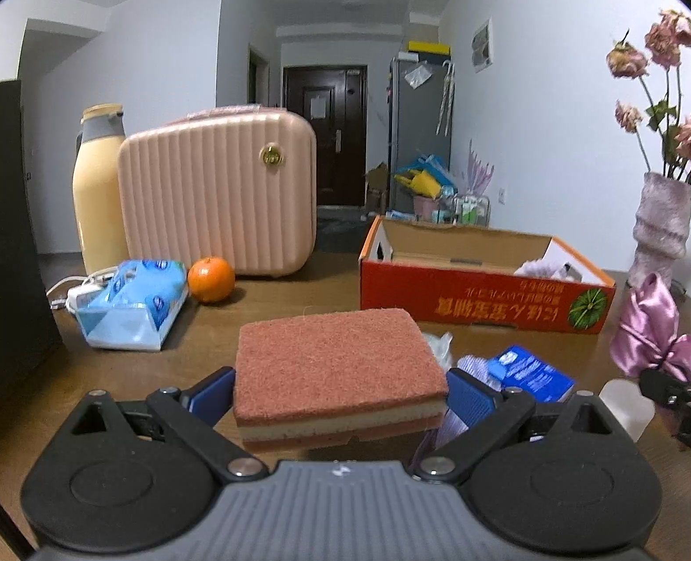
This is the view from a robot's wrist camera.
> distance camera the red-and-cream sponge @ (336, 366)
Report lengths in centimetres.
14.0
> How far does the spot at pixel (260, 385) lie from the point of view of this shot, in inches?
5.0
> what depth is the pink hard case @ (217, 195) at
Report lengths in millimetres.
417
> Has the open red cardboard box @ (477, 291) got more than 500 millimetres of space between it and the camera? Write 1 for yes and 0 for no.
0
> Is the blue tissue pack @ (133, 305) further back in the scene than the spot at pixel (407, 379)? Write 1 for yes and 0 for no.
1
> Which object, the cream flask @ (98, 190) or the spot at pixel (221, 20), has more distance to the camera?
spot at pixel (221, 20)
